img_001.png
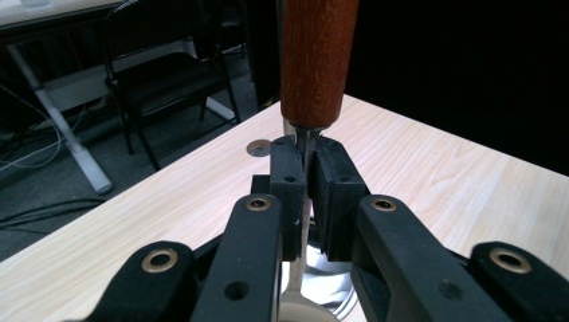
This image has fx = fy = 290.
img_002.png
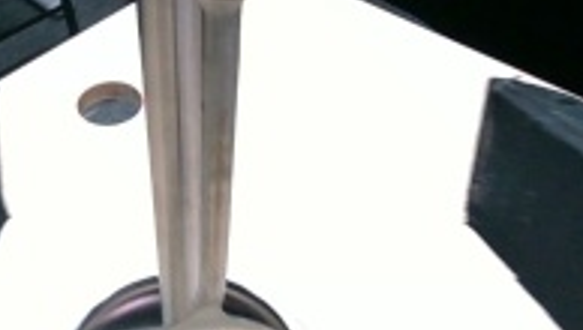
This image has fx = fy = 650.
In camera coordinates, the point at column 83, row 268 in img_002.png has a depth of 0.39 m.
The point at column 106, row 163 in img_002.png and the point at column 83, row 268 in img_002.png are 0.09 m apart.
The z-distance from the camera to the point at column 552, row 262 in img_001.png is 0.33 m.
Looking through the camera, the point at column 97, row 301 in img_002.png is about 0.38 m away.
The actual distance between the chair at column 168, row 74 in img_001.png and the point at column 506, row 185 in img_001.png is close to 1.25 m.
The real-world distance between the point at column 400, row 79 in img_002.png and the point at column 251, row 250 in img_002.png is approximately 0.21 m.
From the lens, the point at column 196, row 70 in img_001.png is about 1.29 m away.
